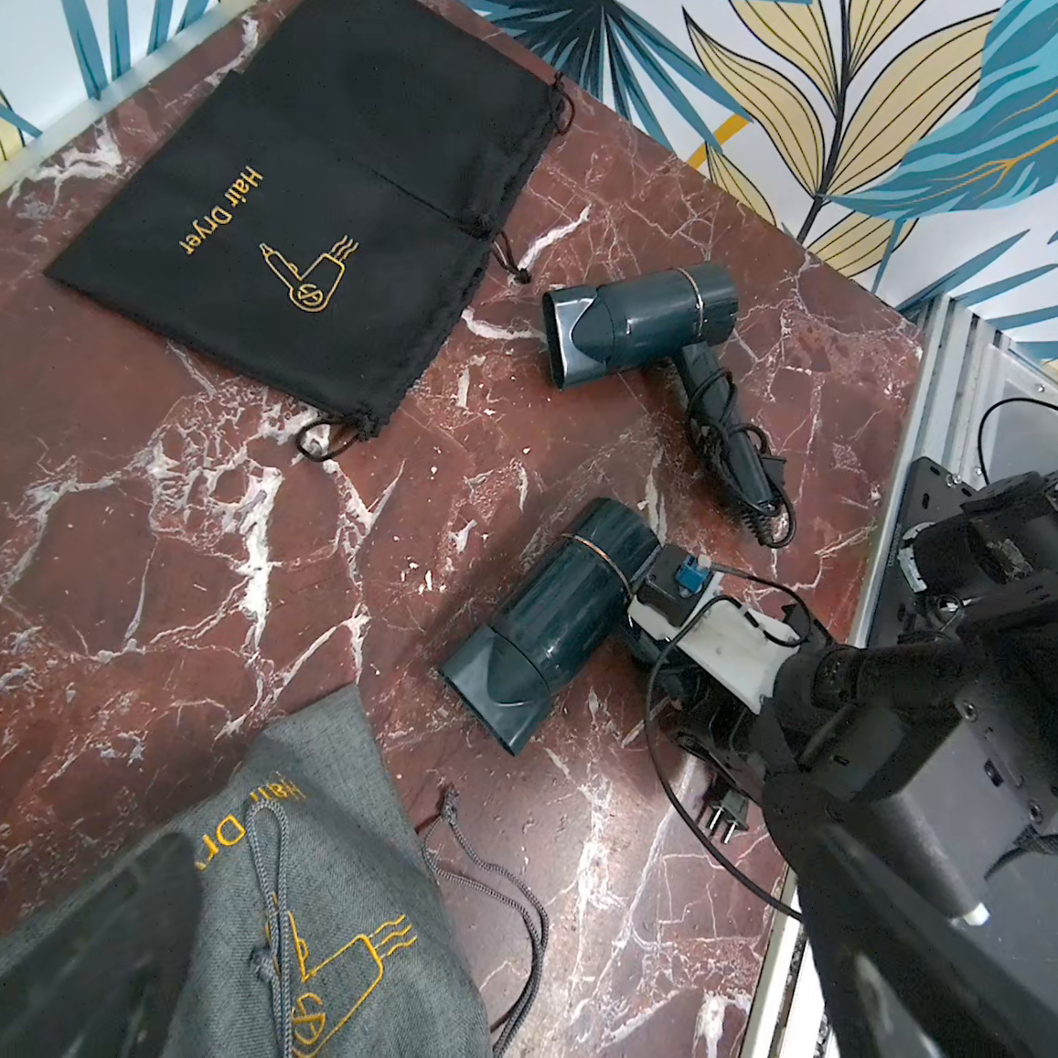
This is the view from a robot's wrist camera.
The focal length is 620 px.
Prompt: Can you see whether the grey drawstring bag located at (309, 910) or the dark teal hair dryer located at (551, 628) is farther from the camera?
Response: The dark teal hair dryer.

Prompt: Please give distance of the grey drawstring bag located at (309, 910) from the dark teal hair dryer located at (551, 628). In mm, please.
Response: 183 mm.

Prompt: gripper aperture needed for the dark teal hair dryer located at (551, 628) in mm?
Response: 60 mm.

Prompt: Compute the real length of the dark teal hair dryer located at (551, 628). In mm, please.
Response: 157 mm.

